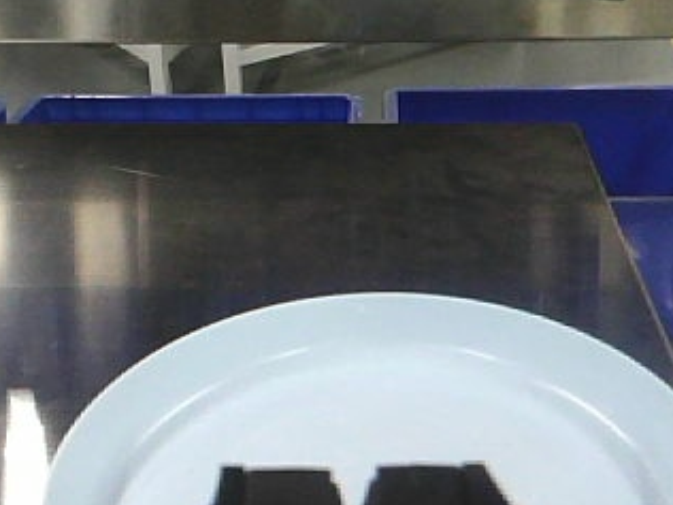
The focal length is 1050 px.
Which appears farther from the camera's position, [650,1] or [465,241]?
[650,1]

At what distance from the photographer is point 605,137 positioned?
4.165ft

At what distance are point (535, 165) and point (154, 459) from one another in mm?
268

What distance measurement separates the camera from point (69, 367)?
370 millimetres

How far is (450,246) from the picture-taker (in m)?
0.444

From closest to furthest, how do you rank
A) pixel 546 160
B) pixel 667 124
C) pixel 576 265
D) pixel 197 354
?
pixel 197 354 → pixel 576 265 → pixel 546 160 → pixel 667 124

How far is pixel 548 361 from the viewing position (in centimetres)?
34.0

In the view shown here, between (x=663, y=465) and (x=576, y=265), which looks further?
(x=576, y=265)

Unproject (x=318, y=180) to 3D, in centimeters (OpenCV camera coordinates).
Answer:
(-0.9, -3.5, 50.9)

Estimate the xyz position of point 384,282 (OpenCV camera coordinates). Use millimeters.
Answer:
(19, 12, 418)

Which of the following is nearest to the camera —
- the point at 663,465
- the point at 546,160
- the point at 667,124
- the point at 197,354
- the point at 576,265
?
the point at 663,465

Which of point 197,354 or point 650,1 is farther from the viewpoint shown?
point 650,1

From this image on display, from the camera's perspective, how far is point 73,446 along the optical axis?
30.1cm

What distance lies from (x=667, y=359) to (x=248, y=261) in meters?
0.172

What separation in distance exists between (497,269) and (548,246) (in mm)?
30

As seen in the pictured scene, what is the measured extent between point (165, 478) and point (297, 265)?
0.140 metres

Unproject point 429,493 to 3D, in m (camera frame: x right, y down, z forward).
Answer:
(0.009, 0.024, 0.106)

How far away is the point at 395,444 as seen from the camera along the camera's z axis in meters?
0.323

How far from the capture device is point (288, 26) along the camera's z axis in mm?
550

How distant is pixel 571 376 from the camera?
334 mm

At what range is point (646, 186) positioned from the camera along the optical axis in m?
1.293

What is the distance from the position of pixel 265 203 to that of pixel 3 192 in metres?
0.126

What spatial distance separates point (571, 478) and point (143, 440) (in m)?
0.128
